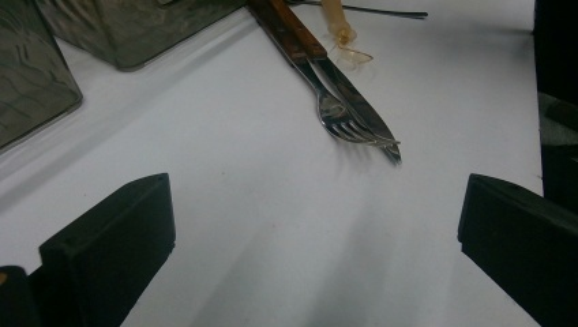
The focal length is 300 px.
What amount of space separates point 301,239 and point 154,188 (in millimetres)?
84

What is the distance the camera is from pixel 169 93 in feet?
0.63

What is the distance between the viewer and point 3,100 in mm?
138

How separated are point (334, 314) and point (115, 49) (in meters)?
0.20

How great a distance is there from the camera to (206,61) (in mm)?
216

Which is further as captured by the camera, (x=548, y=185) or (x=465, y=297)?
(x=548, y=185)

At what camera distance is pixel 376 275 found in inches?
5.27

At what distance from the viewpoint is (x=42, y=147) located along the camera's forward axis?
0.15 meters

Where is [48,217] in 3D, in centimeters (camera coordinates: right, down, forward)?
(-10.8, 2.4, 13.1)

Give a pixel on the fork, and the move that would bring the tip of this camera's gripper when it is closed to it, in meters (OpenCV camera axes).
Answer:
(337, 113), offset (0.022, -0.040, 0.080)

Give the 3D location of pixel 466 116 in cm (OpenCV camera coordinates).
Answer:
(13.0, -3.5, 21.5)

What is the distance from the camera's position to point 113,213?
6.1 cm

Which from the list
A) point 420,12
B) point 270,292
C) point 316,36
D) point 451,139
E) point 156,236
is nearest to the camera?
point 156,236

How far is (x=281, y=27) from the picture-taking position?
24.2 centimetres

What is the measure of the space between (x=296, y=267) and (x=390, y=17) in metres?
0.28

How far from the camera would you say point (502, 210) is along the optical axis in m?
0.07

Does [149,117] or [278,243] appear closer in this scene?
[278,243]

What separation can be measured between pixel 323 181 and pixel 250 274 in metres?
0.06
